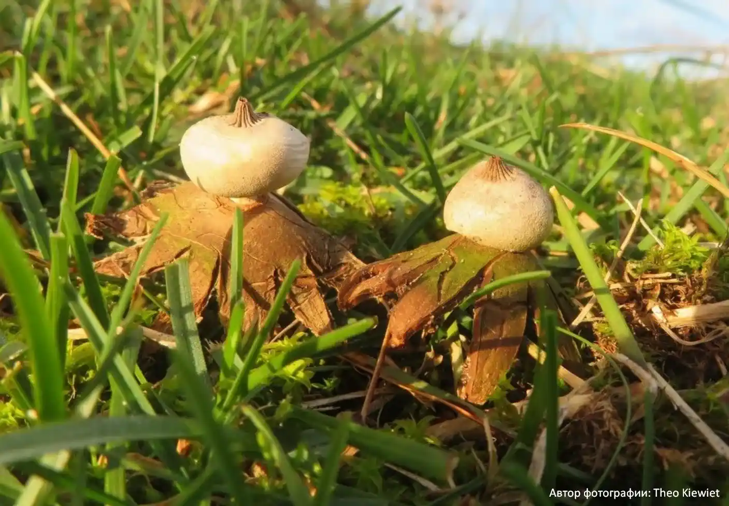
Question: Which one is deeper in the image, the dry grass blade at (612,265) or the surface at (566,415)?
Answer: dry grass blade at (612,265)

Question: From this vantage point, how far off is the earthstar mushroom at (243,154), in inches?
Answer: 4.1

Question: What's the camera depth reading for the grass blade at (597,281), in inches?
Answer: 4.2

Question: How much farther from the viewer is the surface at (539,200) than the surface at (43,341), in inches?
Answer: 1.0

Question: depth from camera for the surface at (544,220)
Report lengths in inches.
Answer: 4.2

